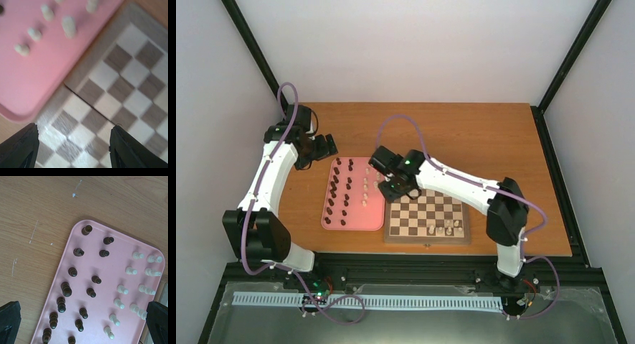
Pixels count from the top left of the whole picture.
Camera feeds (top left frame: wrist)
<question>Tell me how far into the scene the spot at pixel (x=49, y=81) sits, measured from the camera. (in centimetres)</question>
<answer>approximately 21.3 centimetres</answer>
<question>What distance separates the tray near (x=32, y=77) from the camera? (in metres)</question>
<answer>approximately 0.211 metres</answer>
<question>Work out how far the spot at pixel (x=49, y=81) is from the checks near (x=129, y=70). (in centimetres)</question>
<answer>approximately 12.0 centimetres</answer>
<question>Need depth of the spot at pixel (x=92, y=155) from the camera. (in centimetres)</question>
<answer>approximately 20.4 centimetres</answer>
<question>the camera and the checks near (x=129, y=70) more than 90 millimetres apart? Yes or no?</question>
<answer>yes</answer>
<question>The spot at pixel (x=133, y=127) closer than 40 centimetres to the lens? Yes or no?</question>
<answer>yes</answer>
